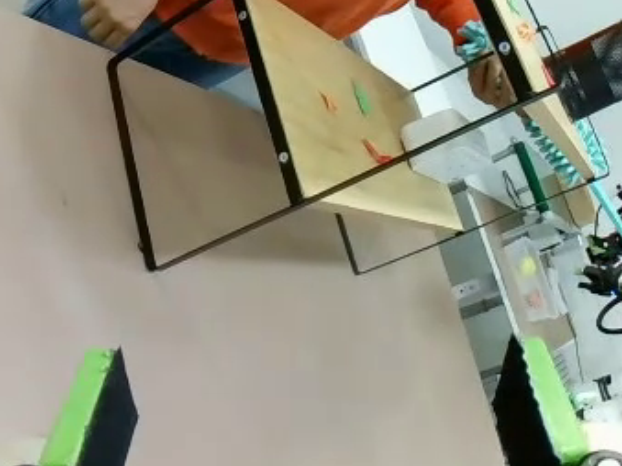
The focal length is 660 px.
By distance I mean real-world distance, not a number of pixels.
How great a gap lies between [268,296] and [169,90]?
0.807 feet

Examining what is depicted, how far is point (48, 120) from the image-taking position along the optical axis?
51.9 centimetres

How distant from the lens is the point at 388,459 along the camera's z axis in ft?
2.555

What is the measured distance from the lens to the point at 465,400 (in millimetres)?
1076

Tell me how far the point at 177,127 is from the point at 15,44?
20.6cm

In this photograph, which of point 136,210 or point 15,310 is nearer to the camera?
point 15,310

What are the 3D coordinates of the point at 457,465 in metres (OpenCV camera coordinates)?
(0.222, 0.354, 0.950)

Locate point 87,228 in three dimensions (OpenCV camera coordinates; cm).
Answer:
(-18.0, -0.3, 51.3)

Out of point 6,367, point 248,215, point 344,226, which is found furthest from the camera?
point 344,226

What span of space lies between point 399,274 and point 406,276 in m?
0.031

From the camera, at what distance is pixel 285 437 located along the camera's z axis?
62.4 cm

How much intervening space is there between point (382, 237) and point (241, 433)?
0.529 m

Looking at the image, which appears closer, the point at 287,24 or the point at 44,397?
the point at 44,397

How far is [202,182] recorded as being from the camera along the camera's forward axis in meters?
0.681

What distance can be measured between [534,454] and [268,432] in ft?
1.691

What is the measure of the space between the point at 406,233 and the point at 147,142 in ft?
2.050

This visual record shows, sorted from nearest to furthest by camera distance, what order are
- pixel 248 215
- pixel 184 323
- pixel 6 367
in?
pixel 6 367
pixel 184 323
pixel 248 215

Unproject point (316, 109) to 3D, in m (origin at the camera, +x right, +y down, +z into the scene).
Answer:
(0.005, -0.106, 0.559)

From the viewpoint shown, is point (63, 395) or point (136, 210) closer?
point (63, 395)

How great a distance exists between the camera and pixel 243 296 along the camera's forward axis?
0.660 metres

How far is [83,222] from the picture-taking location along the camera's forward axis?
0.510 m

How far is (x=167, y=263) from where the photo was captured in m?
0.558

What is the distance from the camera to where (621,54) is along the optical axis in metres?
0.634
